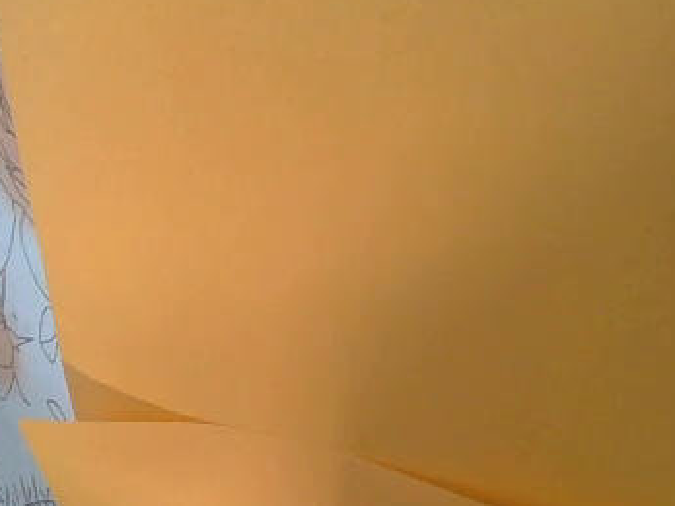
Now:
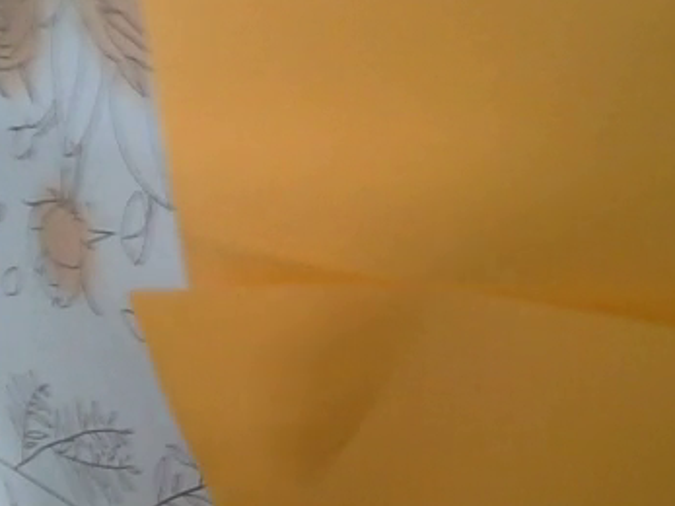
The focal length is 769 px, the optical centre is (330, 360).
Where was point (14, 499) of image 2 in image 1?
out of view
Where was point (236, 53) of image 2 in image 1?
[99, 206]
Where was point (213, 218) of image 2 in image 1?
[98, 328]
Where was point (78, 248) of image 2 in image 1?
[9, 350]
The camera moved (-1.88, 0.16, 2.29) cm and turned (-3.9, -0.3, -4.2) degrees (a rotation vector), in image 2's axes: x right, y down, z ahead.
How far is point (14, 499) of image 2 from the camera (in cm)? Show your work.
In image 1: out of view, so can't triangulate
Depth by eye: about 16.7 cm
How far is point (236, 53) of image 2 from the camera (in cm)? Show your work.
In image 1: (99, 206)
Lens distortion: small
Corrected for the turn = (99, 206) rotated by (3.9, 0.3, 4.2) degrees = (114, 134)
Parallax in x = 114 - 236 = -122 px
Pixels from centre = 114 - 330 = -216 px
Depth = (focal length * move right - pixels from centre * move ahead) / parallax = (769 * (-1.88) - (-216) * 2.29) / (-122) = (-1445.72 - (-494.64)) / (-122) = -951.08 / (-122) = 7.8 cm
